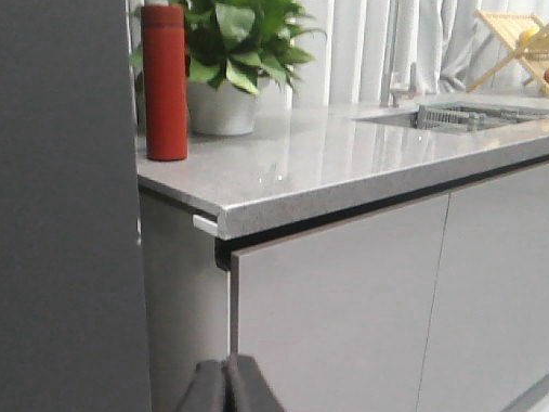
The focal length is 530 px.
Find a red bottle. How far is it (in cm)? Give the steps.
Position in the image: (164, 81)
Endpoints: (145, 83), (186, 81)
Apparent size = √((186 − 145)² + (83 − 81)²) = 41 px
True size ≈ 6.3 cm
Distance = focal length × true size / apparent size = 530 × 6.3 / 41 = 81.4 cm
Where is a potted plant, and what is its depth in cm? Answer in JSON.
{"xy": [229, 59], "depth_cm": 97.7}
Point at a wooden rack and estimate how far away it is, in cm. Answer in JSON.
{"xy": [531, 47], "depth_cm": 184.3}
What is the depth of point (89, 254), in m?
0.468
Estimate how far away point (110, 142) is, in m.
0.451
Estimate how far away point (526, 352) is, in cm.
141.3
